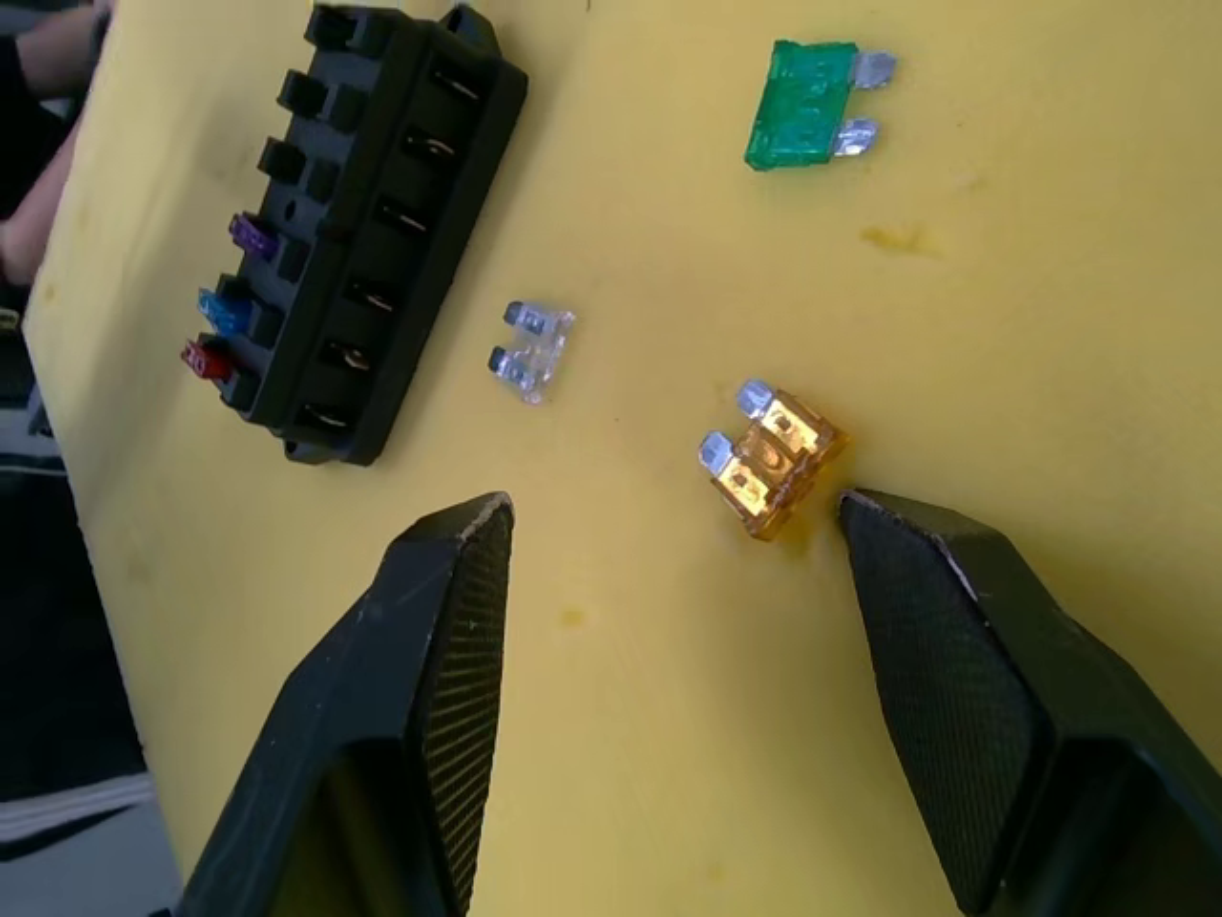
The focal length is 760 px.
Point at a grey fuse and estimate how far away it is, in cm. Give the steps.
Location: (535, 350)
Edge pixels: (515, 388), (543, 307)
Span in the image = sqrt((543 - 515)^2 + (388 - 307)^2) = 86 px
Real span: about 1.6 cm
Depth = focal length * real span / span in the image = 760 * 1.6 / 86 = 14.1 cm
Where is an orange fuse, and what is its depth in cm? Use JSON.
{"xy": [768, 461], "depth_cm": 10.3}
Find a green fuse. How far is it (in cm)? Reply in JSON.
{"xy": [814, 104], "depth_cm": 10.6}
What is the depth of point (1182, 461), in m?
0.076
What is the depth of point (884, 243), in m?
0.101
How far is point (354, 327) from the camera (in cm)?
16.2
